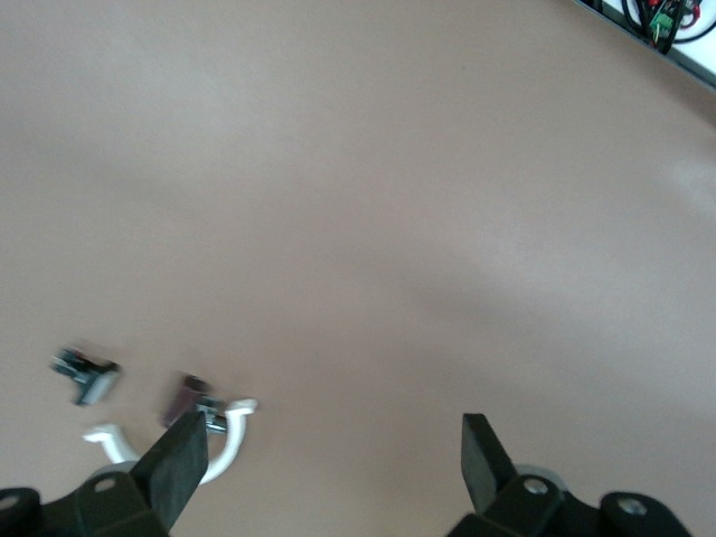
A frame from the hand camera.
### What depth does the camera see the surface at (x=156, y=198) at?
0.479 metres.

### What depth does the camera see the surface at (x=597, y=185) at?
0.504 metres.

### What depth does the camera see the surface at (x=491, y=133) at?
0.486 metres.

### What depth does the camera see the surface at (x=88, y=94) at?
0.454 metres.

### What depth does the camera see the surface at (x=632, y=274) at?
0.529 metres.

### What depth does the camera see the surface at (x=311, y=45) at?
0.456 metres.

